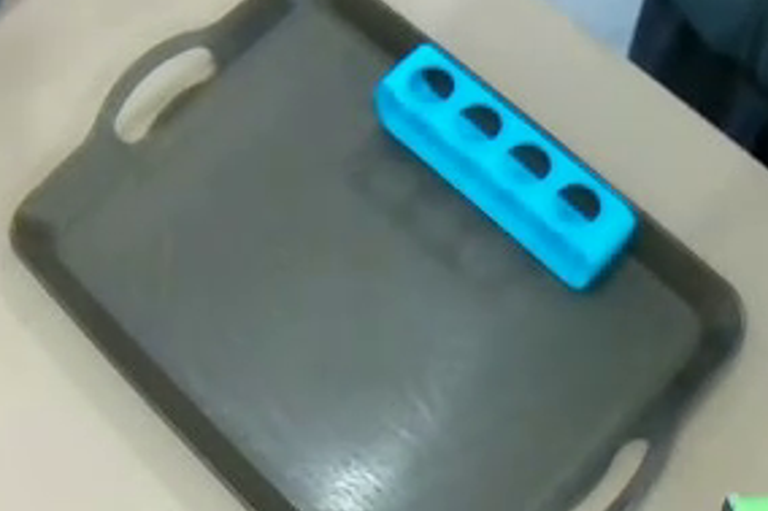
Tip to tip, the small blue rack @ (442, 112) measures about 17 centimeters.
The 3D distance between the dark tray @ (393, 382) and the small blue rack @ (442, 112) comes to 16 centimeters.
